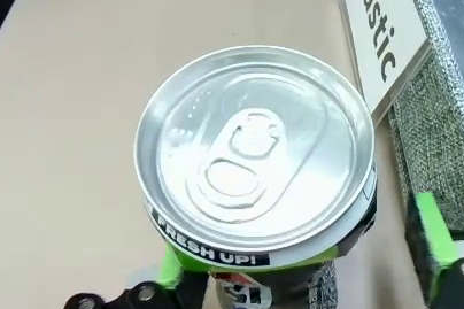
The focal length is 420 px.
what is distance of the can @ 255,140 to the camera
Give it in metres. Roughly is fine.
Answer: It's roughly 0.09 metres from the lens.
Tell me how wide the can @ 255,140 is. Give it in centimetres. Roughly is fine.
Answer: Just about 5 centimetres.
